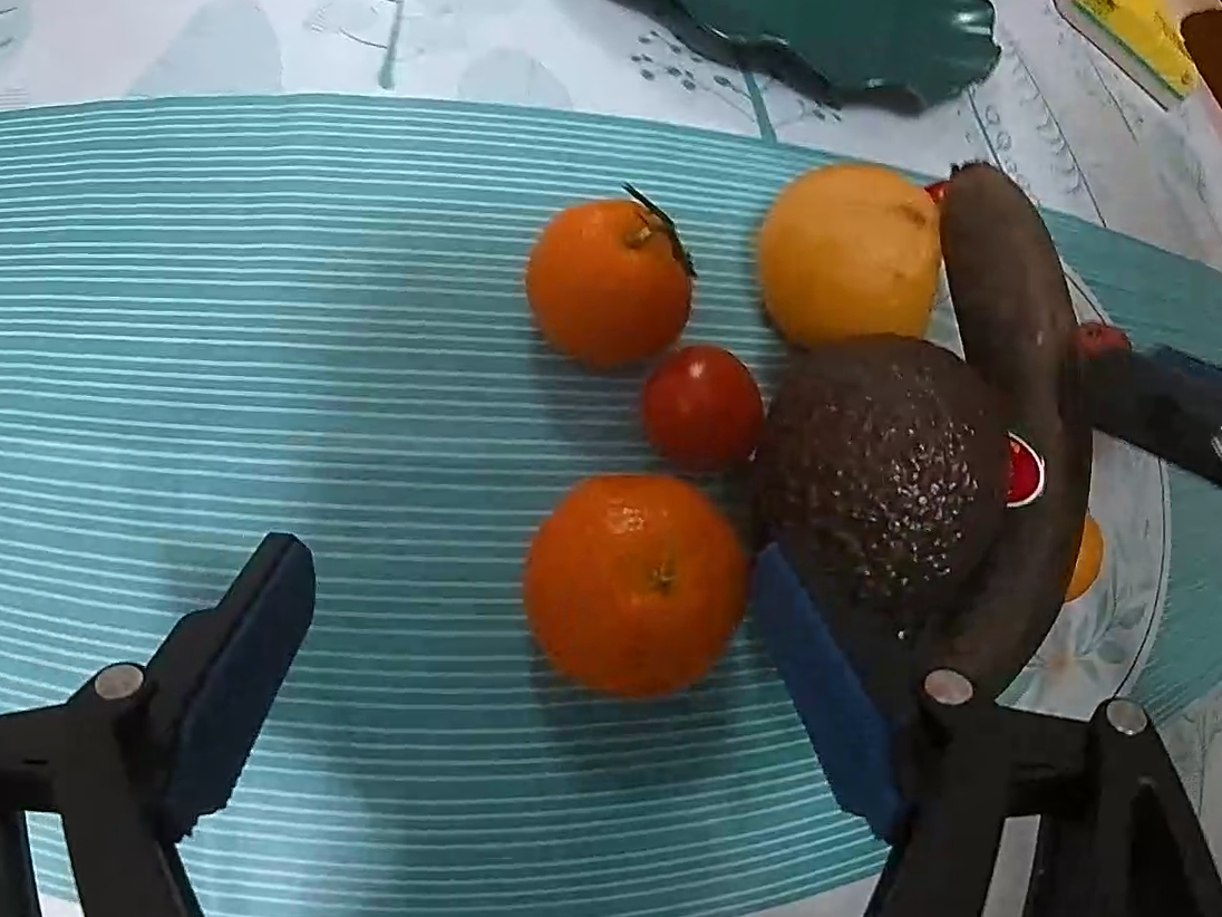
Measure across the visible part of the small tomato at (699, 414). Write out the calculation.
Real size ≈ 2.9 cm
Opposite edges: (658, 456), (748, 367)
Size in pixels = √((748 - 658)² + (456 - 367)²) = 127 px
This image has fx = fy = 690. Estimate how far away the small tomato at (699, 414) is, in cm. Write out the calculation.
Depth = focal length × real size / size in pixels = 690 × 2.9 / 127 = 15.8 cm
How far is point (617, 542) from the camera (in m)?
0.123
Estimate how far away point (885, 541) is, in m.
0.117
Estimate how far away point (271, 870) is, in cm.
11.5
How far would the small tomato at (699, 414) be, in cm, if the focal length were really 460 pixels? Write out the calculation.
Depth = focal length × real size / size in pixels = 460 × 2.9 / 127 = 10.5 cm
